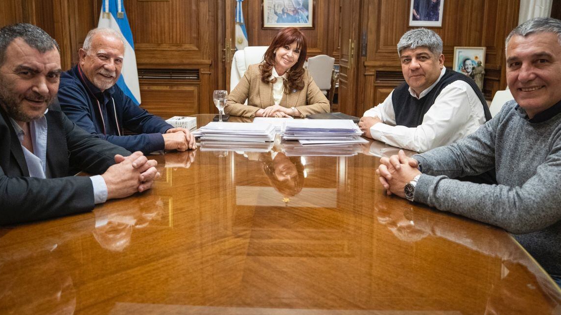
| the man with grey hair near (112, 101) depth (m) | 3.08 |
